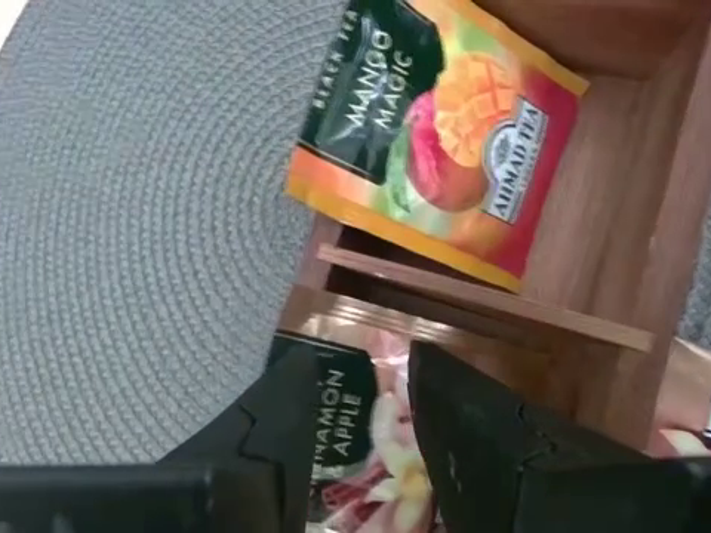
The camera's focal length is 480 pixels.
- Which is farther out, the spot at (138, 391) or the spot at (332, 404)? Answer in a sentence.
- The spot at (138, 391) is further away.
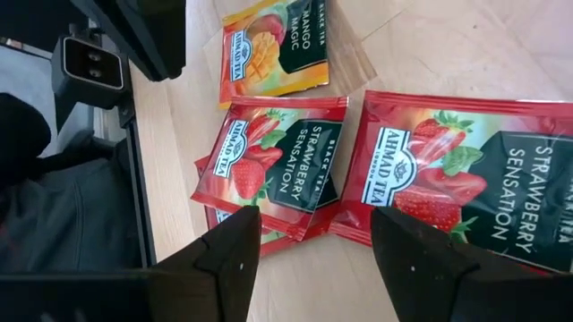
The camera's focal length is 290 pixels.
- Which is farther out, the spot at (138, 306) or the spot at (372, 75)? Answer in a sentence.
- The spot at (372, 75) is further away.
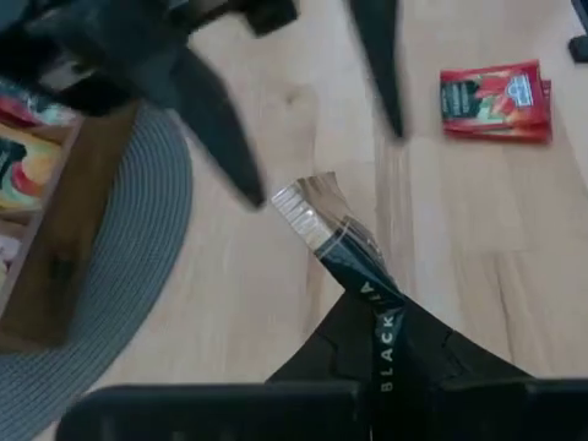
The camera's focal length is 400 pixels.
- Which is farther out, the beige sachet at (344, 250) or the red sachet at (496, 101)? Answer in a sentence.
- The red sachet is further away.
